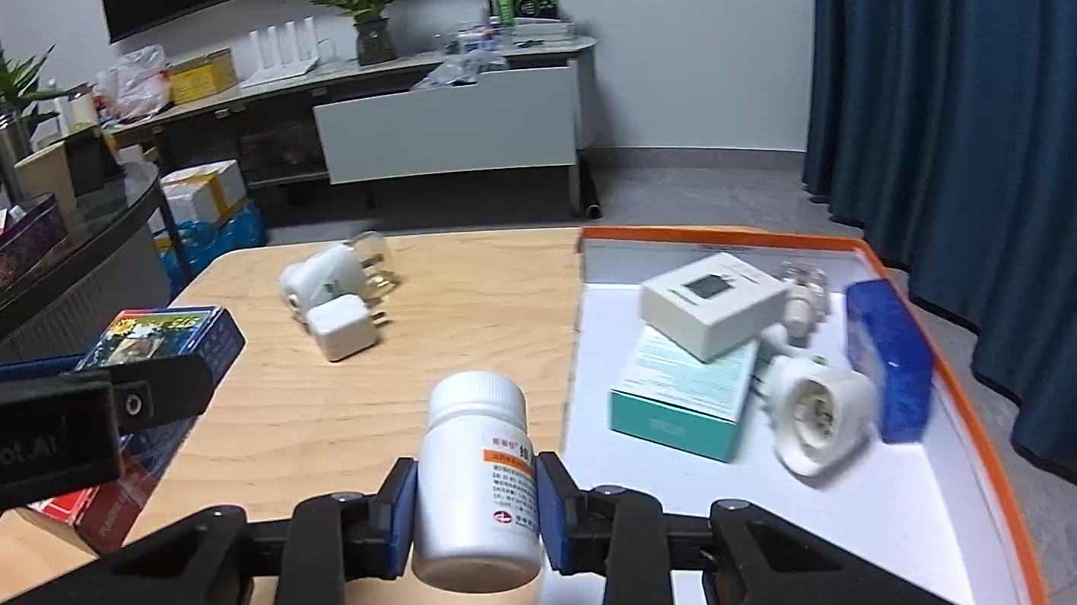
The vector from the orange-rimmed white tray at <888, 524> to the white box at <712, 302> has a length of 6.2 inches.
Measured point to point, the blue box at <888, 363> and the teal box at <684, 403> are 4.6 inches apart.
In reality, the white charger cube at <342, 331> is 1.7 inches wide.
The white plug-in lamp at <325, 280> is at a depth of 16.1 inches.
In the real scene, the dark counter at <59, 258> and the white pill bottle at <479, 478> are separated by 24.8 inches, point to point.
